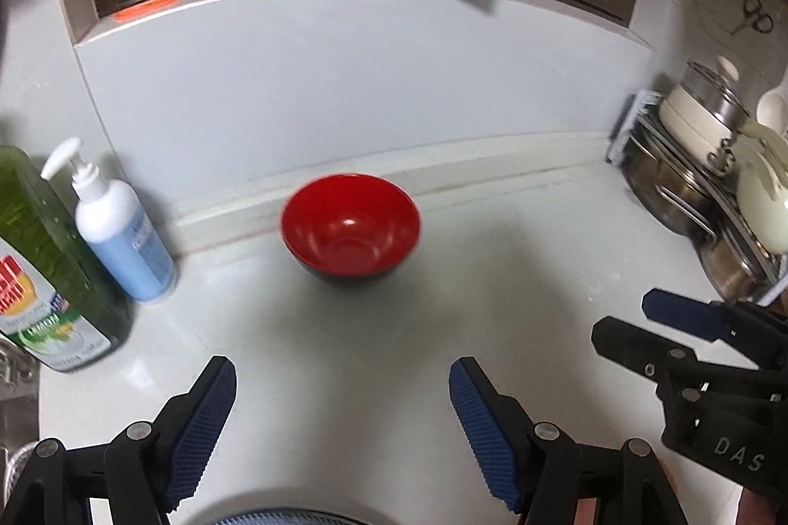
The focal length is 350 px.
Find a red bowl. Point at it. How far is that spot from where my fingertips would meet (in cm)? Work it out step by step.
Where the fingertips would meet: at (342, 361), depth: about 13.1 cm
Red bowl: at (350, 232), depth: about 34.8 cm
Forward = object depth - fingertip depth = 34.8 - 13.1 = 21.7 cm
Right of the fingertips: about 0.8 cm
Down from the fingertips: about -7.3 cm
Total distance = sqrt(forward^2 + right^2 + down^2) = sqrt(21.7^2 + 0.8^2 + (-7.3)^2) = 22.9 cm
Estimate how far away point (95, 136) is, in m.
0.225
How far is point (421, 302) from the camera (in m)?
0.322
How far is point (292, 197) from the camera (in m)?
0.311
